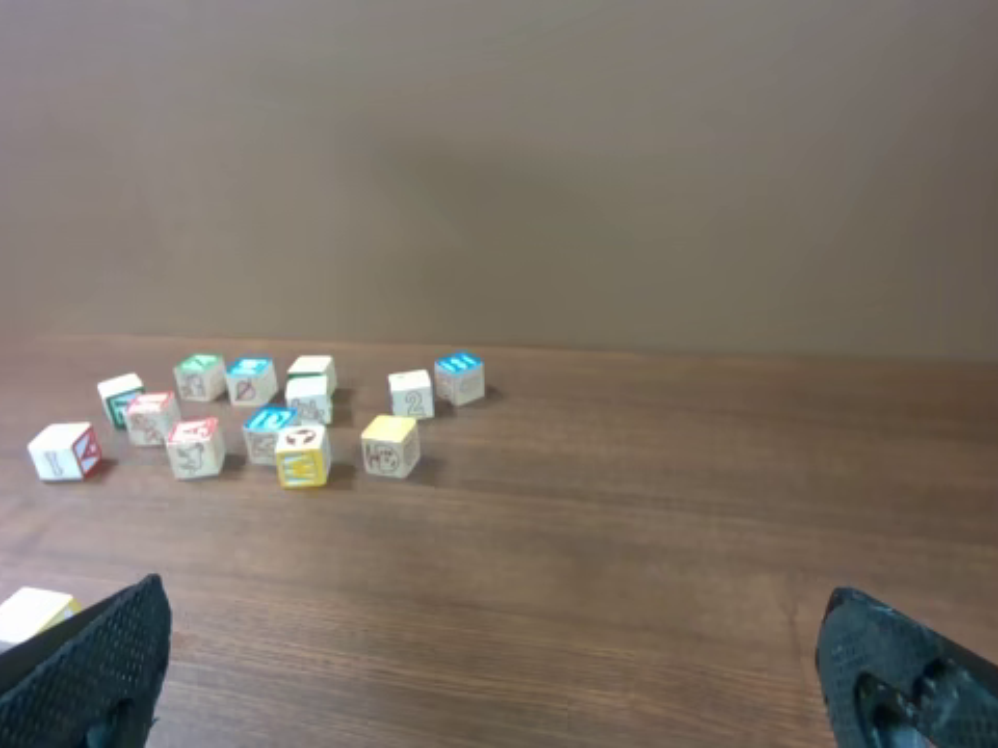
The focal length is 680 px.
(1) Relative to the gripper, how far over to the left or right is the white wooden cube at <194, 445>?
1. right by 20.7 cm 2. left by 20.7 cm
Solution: 2
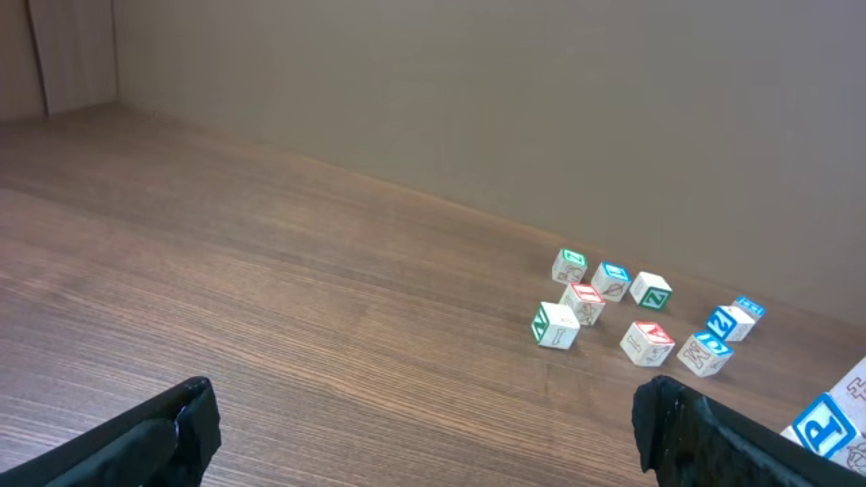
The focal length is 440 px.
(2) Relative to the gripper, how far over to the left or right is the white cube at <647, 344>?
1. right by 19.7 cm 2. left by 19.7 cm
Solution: 1
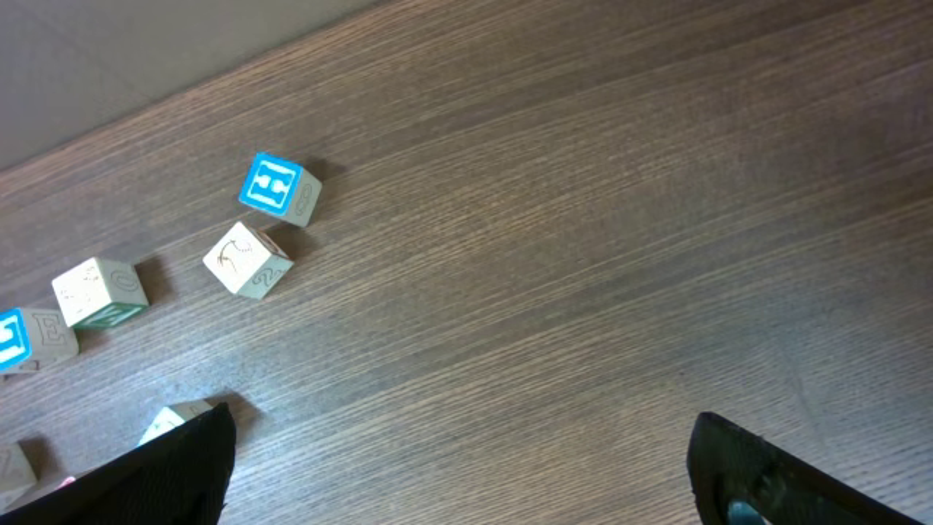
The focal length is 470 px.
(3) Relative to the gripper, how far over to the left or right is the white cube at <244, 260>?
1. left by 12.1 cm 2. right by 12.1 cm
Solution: 1
